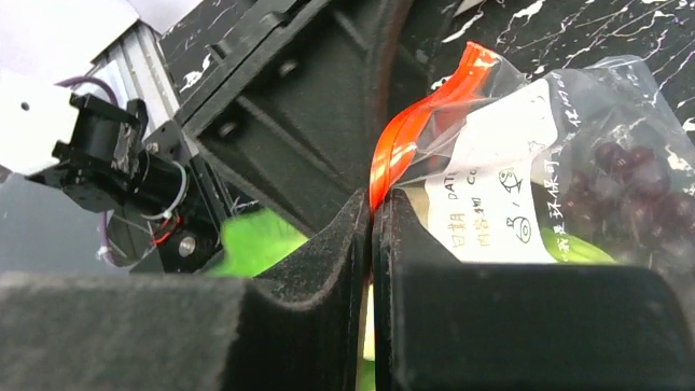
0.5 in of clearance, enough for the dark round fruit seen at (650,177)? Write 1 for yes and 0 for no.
0
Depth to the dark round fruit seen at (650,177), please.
30.0 cm.
